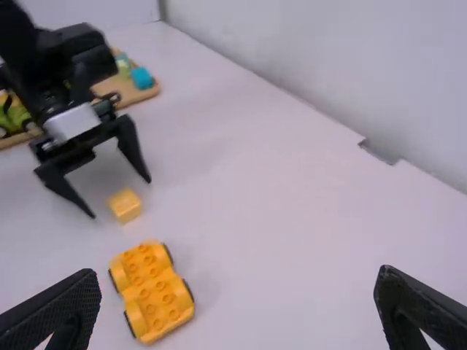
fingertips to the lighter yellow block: 0.289 m
